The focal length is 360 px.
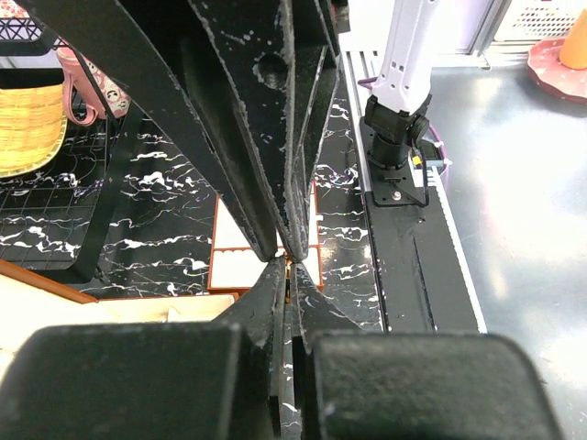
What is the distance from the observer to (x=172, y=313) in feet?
1.474

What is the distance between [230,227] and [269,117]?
1.448ft

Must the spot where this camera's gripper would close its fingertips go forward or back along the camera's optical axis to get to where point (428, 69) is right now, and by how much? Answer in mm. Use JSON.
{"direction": "forward", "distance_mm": 273}

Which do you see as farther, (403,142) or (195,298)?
(403,142)

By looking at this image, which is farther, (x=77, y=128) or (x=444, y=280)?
(x=77, y=128)

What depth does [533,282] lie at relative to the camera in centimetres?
50.4

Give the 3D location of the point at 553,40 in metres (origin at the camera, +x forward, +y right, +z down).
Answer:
(0.770, 0.563, -0.397)

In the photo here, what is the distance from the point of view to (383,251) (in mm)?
530

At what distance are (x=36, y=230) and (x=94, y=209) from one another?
0.147m

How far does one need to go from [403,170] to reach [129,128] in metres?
0.467

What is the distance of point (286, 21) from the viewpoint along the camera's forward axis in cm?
7.6

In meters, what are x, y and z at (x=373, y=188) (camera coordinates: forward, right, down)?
(0.582, 0.128, -0.057)

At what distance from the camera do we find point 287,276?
0.133 metres

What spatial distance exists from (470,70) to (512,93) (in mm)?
99

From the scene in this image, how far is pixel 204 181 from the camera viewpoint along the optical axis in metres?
0.602

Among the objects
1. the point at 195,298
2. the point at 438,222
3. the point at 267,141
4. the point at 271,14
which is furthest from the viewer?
the point at 438,222

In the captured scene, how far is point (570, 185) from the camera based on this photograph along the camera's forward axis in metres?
0.594

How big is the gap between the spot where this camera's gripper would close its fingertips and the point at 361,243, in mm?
404

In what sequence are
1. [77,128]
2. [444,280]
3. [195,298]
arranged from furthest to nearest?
[77,128] > [444,280] > [195,298]

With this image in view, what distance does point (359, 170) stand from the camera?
61.5cm

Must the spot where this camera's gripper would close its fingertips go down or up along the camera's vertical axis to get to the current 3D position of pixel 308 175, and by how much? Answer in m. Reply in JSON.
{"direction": "up", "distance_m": 0.038}

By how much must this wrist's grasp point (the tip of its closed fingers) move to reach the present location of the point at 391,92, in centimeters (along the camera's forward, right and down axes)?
(31.0, 12.6, -18.8)

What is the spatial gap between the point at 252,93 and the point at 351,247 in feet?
1.511

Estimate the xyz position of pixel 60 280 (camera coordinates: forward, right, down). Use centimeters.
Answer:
(46.7, -30.9, 7.5)

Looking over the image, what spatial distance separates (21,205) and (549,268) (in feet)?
2.708

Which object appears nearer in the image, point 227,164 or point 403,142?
point 227,164

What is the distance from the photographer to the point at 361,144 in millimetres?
642
